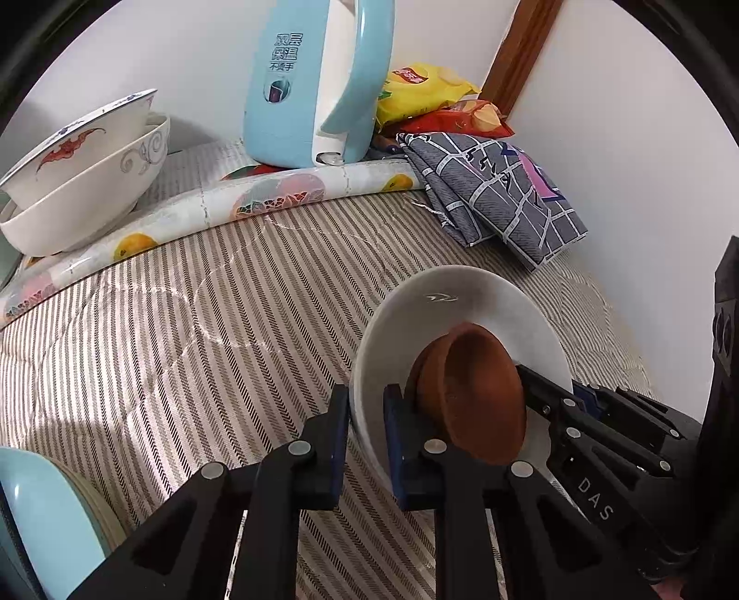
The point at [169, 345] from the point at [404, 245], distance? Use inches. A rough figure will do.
8 in.

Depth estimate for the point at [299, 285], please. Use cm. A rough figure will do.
19 cm.

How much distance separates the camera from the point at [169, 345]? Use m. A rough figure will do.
0.14 m.

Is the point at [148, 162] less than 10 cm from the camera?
No.

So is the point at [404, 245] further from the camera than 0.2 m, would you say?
Yes.

